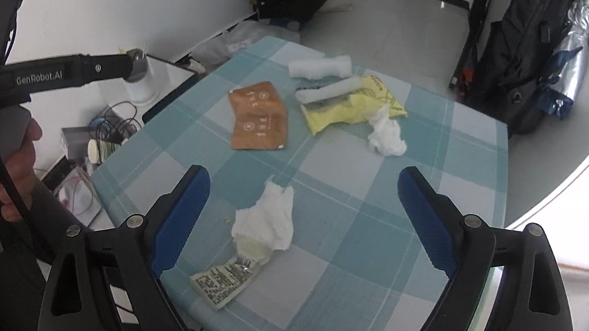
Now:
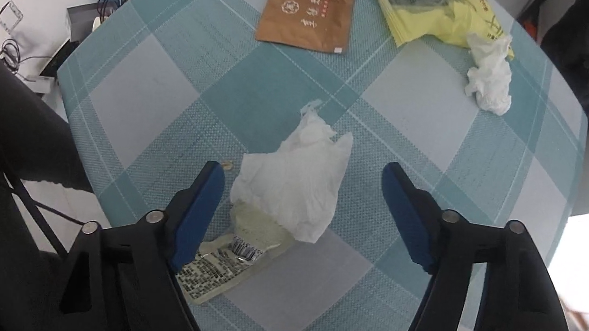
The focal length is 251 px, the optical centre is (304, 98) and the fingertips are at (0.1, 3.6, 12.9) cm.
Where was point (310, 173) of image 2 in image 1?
[273, 211]
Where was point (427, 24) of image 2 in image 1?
[331, 117]
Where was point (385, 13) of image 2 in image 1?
[305, 117]
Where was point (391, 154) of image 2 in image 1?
[323, 196]
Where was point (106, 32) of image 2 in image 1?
[127, 150]
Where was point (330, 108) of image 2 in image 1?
[281, 179]
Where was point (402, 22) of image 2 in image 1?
[314, 121]
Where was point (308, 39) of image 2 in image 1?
[262, 144]
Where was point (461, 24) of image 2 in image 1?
[358, 108]
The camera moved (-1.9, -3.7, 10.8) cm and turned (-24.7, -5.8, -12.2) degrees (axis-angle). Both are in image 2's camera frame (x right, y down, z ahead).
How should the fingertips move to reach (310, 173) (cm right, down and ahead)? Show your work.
Same point in image 1: (273, 211)
Lens distortion: too large to triangulate
Depth ≈ 11.8 cm
Right of the camera = (x - centre x) * depth / focal length = (310 - 304) * 11.8 / 251 = 0.3 cm
Down from the camera = (y - centre y) * depth / focal length = (173 - 98) * 11.8 / 251 = 3.5 cm
Offset = (right, down, depth) - fingertips = (0.3, 3.5, 11.8) - (0.1, 3.6, 12.9) = (0.2, -0.1, -1.1) cm
If I closed now, would that point be between the fingertips? yes
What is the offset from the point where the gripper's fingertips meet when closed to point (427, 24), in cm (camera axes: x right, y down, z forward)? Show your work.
Same point in image 1: (331, 117)
Lens distortion: too large to triangulate
Depth ≈ 14.7 cm
Right of the camera ≈ 8.2 cm
Down from the camera ≈ -5.0 cm
Offset = (right, down, depth) - fingertips = (8.2, -5.0, 14.7) - (0.1, 3.6, 12.9) = (8.1, -8.6, 1.8) cm
If I closed now, would that point be between the fingertips? no
